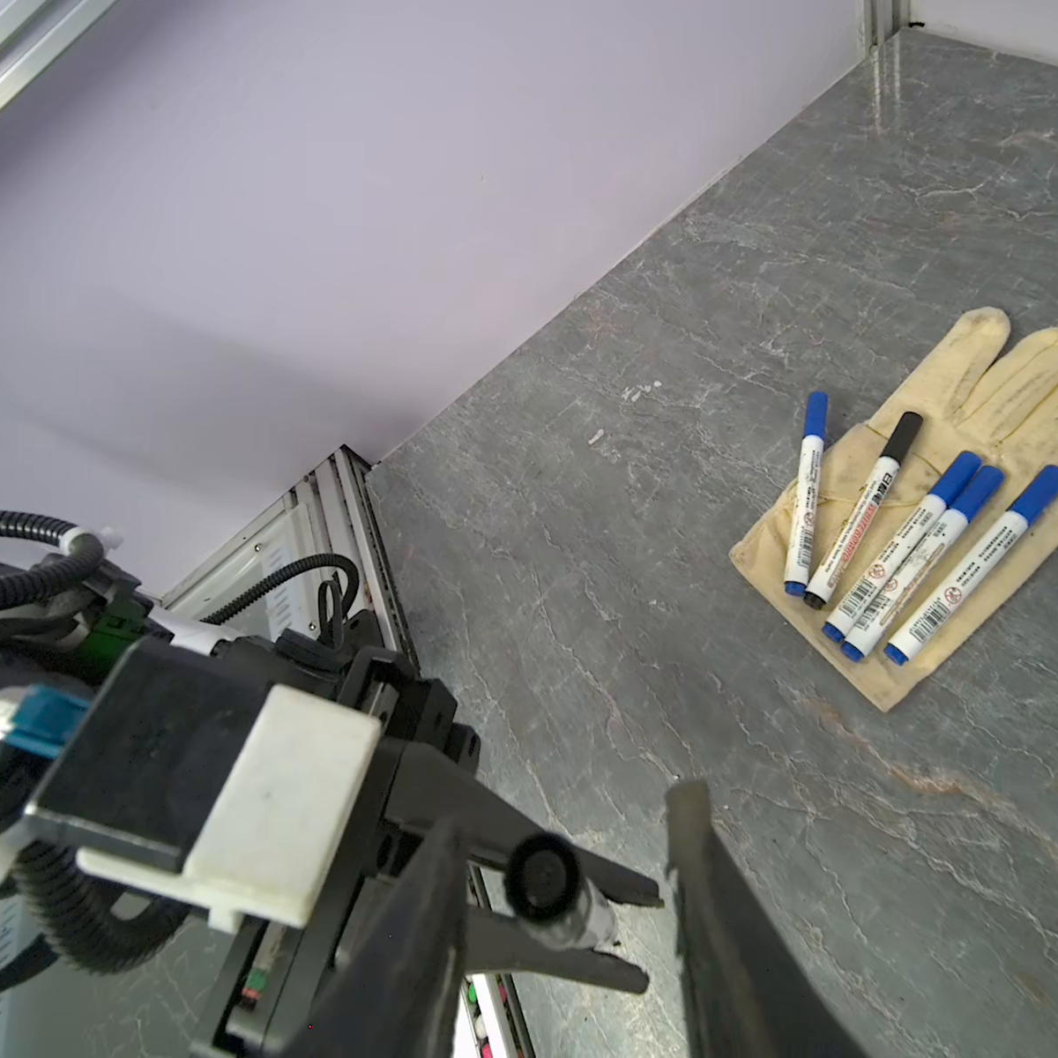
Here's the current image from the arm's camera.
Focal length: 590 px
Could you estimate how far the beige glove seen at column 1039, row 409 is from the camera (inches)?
Its depth is about 14.4 in.
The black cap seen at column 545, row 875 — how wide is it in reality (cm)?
I'd say 2.1 cm.
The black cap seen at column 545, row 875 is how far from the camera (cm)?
The depth is 16.0 cm.
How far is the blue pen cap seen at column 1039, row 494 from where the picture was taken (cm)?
The depth is 33.3 cm.
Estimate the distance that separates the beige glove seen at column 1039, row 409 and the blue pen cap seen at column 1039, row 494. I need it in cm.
My estimate is 6.5 cm.
